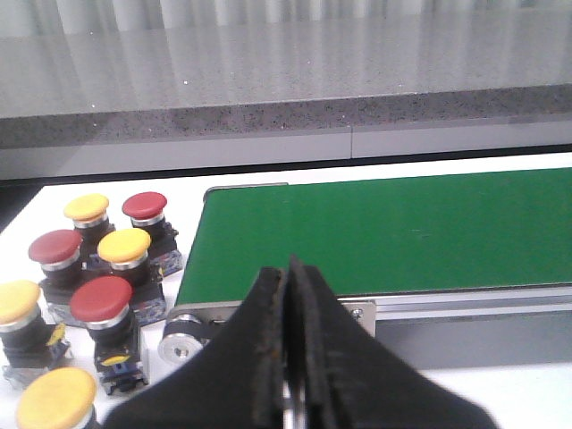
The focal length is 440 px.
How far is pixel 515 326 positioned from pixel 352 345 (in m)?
0.262

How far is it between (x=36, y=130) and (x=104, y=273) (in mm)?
262

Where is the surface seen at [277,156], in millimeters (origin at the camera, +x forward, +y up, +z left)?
(589, 51, 12)

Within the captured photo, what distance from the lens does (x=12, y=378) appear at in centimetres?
31.2

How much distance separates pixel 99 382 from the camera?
0.319 metres

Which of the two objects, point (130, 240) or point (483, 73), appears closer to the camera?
point (130, 240)

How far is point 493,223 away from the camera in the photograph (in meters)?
0.334

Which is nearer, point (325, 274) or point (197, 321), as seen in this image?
point (197, 321)

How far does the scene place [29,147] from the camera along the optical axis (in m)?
0.570

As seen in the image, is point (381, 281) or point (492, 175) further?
point (492, 175)

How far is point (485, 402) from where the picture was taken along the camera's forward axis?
0.289 metres

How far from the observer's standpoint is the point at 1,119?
0.549 m

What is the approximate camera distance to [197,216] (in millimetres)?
503

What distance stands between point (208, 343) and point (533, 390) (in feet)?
0.978

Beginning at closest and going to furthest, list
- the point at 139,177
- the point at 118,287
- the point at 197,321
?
1. the point at 197,321
2. the point at 118,287
3. the point at 139,177

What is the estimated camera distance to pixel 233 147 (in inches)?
22.86

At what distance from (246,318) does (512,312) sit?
253 millimetres

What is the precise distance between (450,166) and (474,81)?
109 mm

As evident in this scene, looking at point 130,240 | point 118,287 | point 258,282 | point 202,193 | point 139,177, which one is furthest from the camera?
point 139,177

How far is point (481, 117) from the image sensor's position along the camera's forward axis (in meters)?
0.552

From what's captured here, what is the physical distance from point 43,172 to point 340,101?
16.01 inches

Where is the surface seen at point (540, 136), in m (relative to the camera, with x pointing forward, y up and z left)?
(0.577, 0.076, -0.331)

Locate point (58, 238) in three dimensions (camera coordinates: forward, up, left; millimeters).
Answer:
(345, -34, 178)
